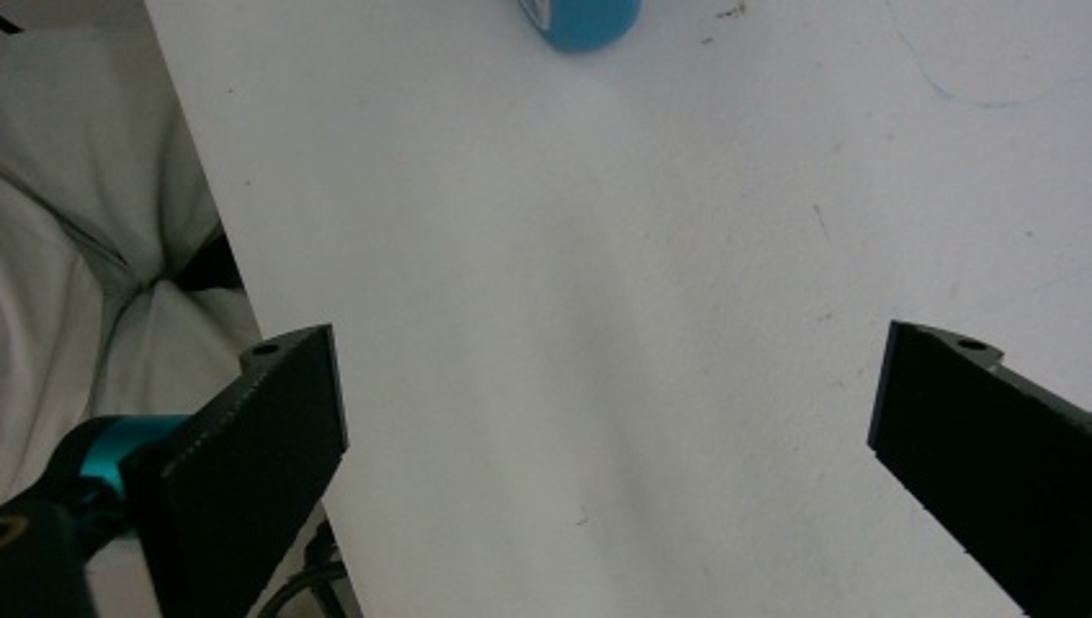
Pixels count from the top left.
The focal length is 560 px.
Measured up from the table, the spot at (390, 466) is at 0 cm.
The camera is 23 cm above the table.
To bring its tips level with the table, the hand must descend 12 cm.
